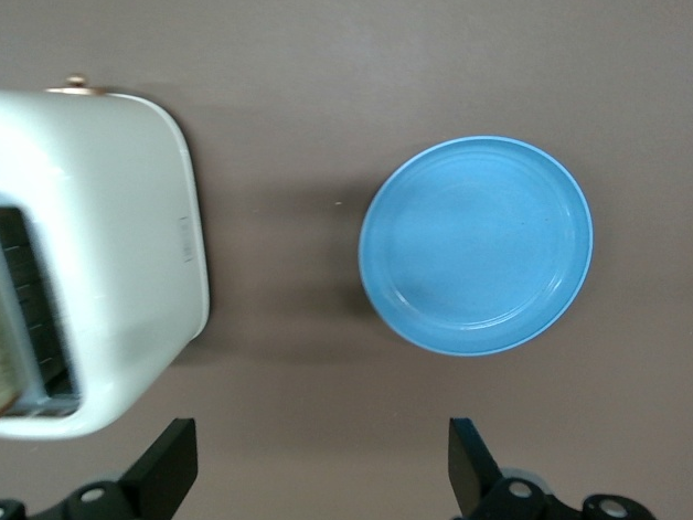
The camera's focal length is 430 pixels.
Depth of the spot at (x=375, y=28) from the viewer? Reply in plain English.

About 13.4 inches from the camera.

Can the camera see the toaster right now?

yes

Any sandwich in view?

no

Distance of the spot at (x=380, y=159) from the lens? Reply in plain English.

Looks like 14.7 inches.

